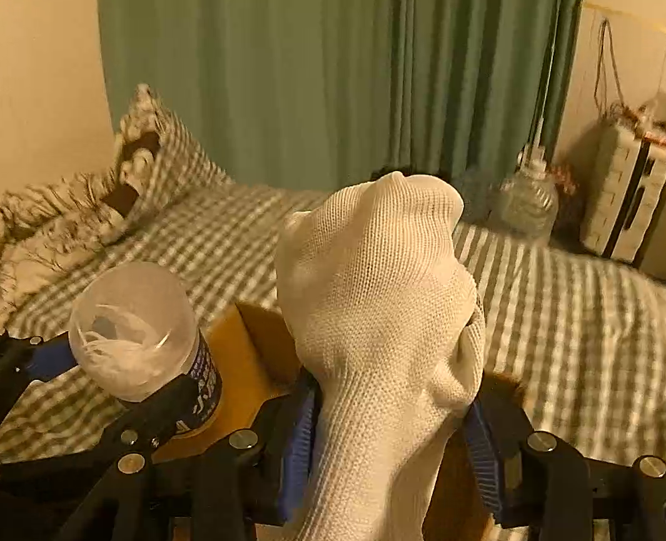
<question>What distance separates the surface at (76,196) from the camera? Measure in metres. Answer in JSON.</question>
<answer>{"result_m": 0.495}</answer>
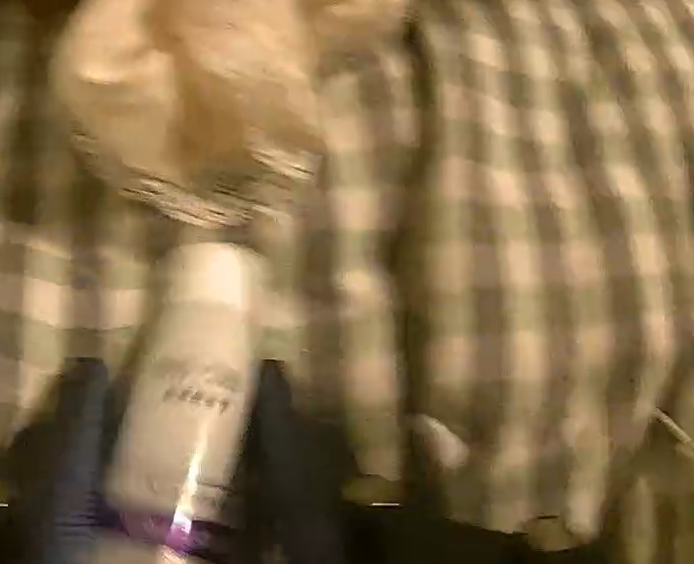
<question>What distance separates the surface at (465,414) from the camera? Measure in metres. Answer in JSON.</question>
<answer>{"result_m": 0.130}</answer>
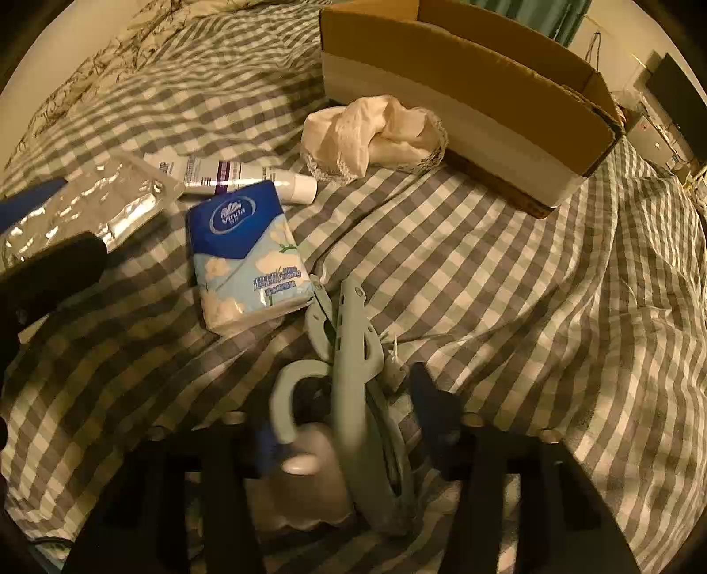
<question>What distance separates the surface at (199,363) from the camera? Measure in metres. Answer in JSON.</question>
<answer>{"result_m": 0.116}</answer>
